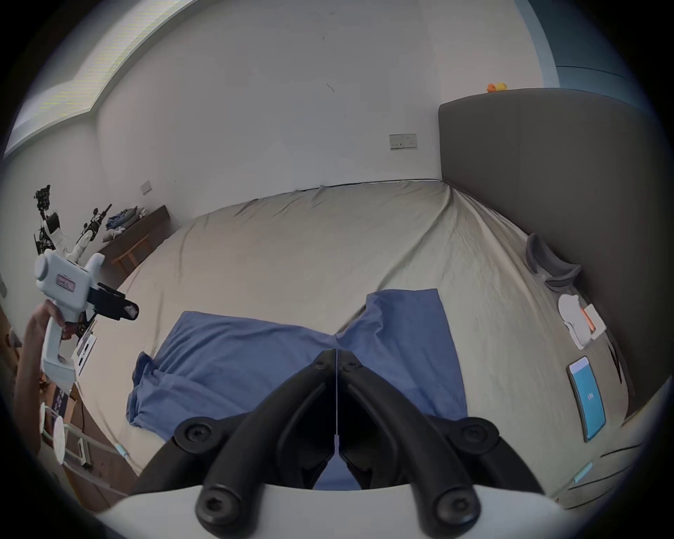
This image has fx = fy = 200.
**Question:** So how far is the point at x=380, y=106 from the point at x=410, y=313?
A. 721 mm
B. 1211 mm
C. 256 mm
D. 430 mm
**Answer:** B

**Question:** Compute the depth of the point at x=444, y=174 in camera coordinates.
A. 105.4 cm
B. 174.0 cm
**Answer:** A

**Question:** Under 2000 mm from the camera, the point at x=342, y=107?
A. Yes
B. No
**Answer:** A

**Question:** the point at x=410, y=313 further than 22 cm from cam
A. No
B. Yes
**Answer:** B

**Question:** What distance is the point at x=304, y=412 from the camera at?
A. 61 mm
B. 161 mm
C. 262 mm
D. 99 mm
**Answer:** A

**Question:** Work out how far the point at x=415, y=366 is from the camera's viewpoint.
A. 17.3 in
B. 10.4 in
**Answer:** B

